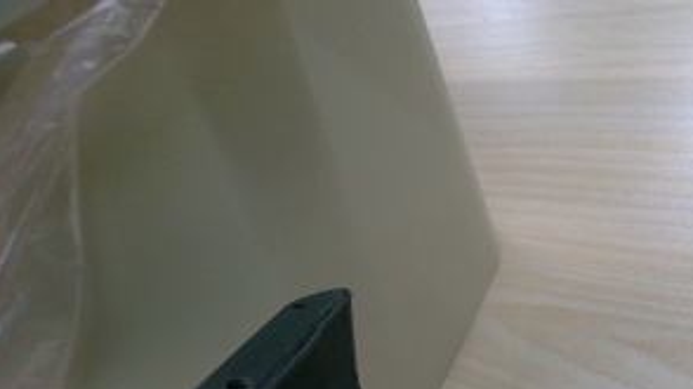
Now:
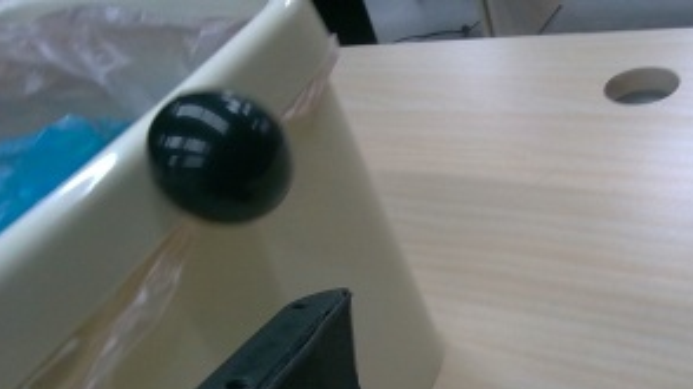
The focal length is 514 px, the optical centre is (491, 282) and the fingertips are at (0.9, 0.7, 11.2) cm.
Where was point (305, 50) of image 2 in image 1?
out of view
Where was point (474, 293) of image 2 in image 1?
[534, 190]
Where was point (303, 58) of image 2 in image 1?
out of view
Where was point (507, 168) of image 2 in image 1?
[563, 67]
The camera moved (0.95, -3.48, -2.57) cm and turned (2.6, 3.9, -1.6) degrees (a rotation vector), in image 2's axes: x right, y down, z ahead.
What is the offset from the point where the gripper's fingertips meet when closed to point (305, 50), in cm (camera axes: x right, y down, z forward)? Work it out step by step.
Same point in image 1: out of view, so can't triangulate
Estimated depth ≈ 13.0 cm
Right of the camera = (x - centre x) * depth / focal length = (305 - 491) * 13.0 / 514 = -4.7 cm
Down from the camera = (y - centre y) * depth / focal length = (50 - 282) * 13.0 / 514 = -5.9 cm
From the fingertips = (right, down, depth) - fingertips = (-4.7, -5.9, 13.0) - (0.9, 0.7, 11.2) = (-5.6, -6.6, 1.8) cm
Would the fingertips close on that exact spot? no
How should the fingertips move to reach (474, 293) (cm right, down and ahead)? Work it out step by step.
Same point in image 1: (534, 190)
Lens distortion: small
Without the rotation = (534, 190) rotated by (-2.6, -3.9, 1.6) degrees = (501, 215)
Parallax in y = 215 - 293 = -78 px
Pixels from centre = 215 - 282 = -67 px
Depth = (focal length * move down - pixels from centre * move ahead) / parallax = (514 * (-3.48) - (-67) * (-2.57)) / (-78) = (-1788.72 - 172.19) / (-78) = -1960.91 / (-78) = 25.1 cm
Right of the camera = (x - centre x) * depth / focal length = (474 - 491) * 25.1 / 514 = -0.8 cm
Down from the camera = (y - centre y) * depth / focal length = (293 - 282) * 25.1 / 514 = 0.5 cm
From the fingertips = (right, down, depth) - fingertips = (-0.8, 0.5, 25.1) - (0.9, 0.7, 11.2) = (-1.7, -0.2, 13.9) cm
Would the fingertips close on that exact spot? no
